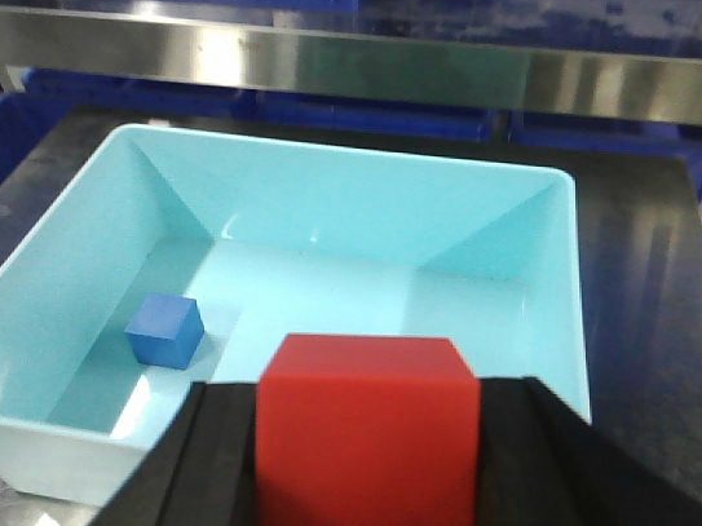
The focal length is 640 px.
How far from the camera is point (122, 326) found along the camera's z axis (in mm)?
453

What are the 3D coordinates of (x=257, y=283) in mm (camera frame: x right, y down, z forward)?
(-69, 15, 478)

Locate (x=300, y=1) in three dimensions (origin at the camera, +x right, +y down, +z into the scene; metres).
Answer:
(-0.048, -0.247, 0.604)

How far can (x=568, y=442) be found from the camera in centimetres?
8.7

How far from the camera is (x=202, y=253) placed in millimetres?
504

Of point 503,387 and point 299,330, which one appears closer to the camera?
point 503,387

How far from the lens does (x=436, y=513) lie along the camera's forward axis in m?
0.099

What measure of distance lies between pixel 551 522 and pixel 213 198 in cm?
43.6

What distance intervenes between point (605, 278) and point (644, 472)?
439 millimetres

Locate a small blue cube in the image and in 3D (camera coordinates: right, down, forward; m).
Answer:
[163, 330], at (-0.117, 0.042, 0.406)

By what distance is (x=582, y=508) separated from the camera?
3.05 inches

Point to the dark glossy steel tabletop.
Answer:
(674,348)

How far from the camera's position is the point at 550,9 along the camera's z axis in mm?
595

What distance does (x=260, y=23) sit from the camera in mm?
573

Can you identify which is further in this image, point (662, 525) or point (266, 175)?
point (266, 175)

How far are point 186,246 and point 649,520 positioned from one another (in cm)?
47.1

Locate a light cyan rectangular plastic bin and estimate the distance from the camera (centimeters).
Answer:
[338,199], 46.1 centimeters

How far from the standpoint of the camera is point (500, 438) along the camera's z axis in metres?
0.092

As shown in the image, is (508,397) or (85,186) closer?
(508,397)

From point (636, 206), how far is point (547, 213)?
0.169 meters
